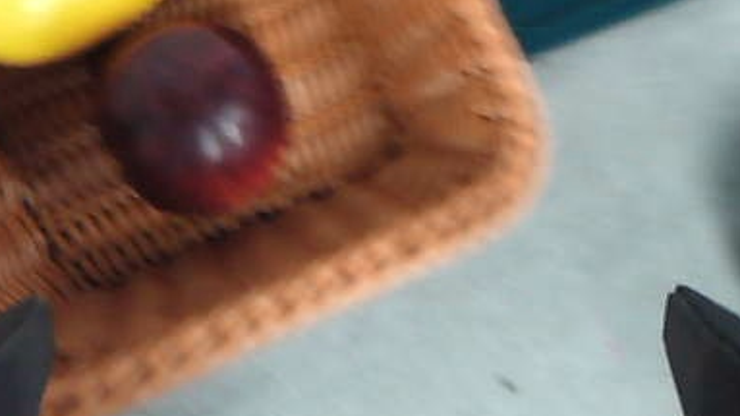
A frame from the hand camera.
1. To push the dark maroon plum at (x=196, y=109) away from the gripper, which side of it should your hand go on, right or left, as seen from the camera?
A. right
B. left
A
2. Hand placement for shoving the dark maroon plum at (x=196, y=109) away from the gripper: right or left side of it, from the camera's view?
A. right
B. left
A
